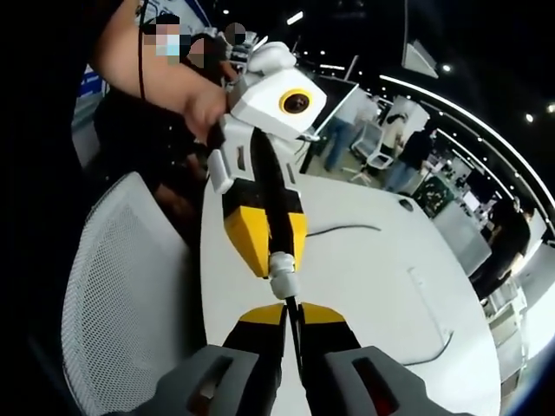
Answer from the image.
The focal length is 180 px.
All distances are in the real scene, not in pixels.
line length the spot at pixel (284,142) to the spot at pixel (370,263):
40.2 centimetres
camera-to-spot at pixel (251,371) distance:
4.4 centimetres
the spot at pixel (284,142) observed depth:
18.9 centimetres
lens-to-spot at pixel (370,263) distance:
44.6 centimetres
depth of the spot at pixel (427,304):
38.8 centimetres
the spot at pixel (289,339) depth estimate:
25.2 centimetres
